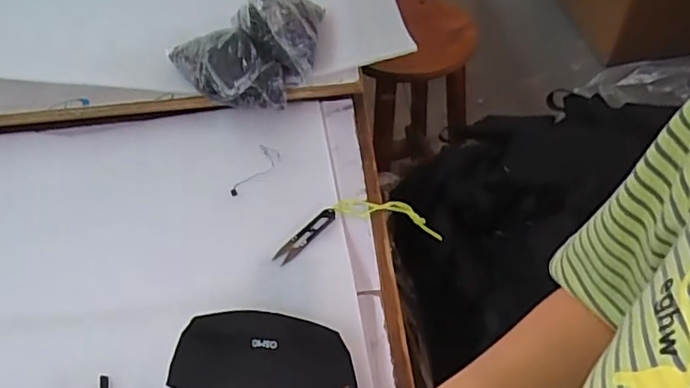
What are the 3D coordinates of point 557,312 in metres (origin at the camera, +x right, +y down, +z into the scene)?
(0.131, 0.074, 0.375)

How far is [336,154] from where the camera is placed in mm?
828

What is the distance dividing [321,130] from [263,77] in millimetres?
109

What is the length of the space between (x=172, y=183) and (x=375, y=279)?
301 mm

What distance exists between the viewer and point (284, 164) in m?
0.796

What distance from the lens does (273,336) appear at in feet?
1.901

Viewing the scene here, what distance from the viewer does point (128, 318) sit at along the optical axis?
2.115ft

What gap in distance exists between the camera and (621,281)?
1.121 feet

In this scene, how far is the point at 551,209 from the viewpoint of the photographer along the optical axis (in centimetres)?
80.4

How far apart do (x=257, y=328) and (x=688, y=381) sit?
0.436 meters

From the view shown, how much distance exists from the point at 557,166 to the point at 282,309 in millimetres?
460

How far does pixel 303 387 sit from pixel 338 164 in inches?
13.53

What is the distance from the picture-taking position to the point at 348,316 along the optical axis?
0.625 m

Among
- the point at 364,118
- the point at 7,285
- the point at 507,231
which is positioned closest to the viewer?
the point at 7,285

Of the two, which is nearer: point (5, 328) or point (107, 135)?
point (5, 328)

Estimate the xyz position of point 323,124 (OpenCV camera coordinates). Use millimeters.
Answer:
(-32, -99, 860)

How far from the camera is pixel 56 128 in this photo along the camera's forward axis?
840mm

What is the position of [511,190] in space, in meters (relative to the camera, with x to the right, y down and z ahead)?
(0.232, -0.003, 0.856)

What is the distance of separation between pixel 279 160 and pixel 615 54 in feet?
5.584

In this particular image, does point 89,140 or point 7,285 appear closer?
point 7,285

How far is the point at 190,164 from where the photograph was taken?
0.791 m

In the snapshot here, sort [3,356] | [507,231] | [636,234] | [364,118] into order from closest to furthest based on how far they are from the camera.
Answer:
[636,234], [3,356], [507,231], [364,118]

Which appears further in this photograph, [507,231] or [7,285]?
[507,231]
